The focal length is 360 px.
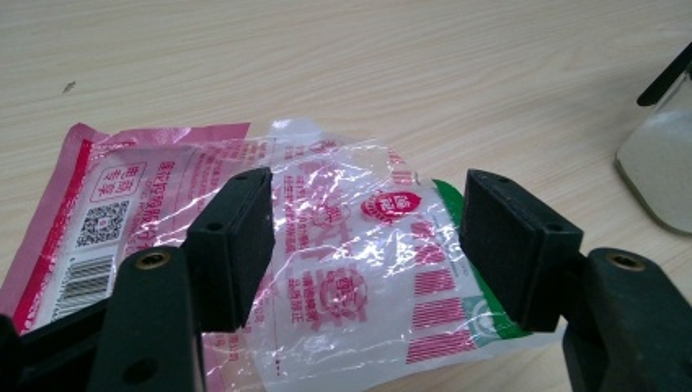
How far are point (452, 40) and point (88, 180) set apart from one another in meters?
0.319

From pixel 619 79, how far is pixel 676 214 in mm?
169

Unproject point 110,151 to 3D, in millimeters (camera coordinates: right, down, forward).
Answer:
(-134, -26, 200)

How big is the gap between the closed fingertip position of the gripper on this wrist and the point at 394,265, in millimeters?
54

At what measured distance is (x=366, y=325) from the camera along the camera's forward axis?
141 mm

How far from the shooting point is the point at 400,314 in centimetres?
14.3

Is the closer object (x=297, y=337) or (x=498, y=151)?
(x=297, y=337)

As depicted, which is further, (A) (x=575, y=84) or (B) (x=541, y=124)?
(A) (x=575, y=84)

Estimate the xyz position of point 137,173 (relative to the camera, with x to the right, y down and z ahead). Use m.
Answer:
(-0.107, -0.011, 0.181)

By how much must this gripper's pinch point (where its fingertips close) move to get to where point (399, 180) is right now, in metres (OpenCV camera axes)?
(0.019, -0.010, 0.078)

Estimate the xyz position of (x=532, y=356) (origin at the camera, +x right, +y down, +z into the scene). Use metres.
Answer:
(0.083, 0.071, 0.156)

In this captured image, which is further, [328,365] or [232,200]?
[328,365]

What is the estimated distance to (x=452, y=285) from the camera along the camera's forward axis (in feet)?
0.489

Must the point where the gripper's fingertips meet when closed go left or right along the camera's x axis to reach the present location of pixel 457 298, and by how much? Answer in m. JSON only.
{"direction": "right", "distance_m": 0.036}

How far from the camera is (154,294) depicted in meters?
0.062

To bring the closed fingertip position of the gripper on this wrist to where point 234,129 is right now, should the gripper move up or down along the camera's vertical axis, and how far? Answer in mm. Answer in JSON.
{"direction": "up", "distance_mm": 42}

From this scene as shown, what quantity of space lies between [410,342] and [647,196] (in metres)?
0.179

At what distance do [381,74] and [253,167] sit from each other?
166mm

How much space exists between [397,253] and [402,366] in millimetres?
46

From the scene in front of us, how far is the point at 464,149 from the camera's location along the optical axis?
241 millimetres

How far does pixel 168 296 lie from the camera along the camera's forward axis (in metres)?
0.061

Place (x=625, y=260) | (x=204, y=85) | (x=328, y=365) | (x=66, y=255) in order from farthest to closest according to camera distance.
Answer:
(x=204, y=85)
(x=66, y=255)
(x=328, y=365)
(x=625, y=260)

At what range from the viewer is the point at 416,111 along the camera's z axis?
26.6 centimetres

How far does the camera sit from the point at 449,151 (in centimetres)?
24.0

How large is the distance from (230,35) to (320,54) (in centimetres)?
9.2

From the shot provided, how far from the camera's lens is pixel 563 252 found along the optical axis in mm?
68

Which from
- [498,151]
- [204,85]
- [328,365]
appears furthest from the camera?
[204,85]
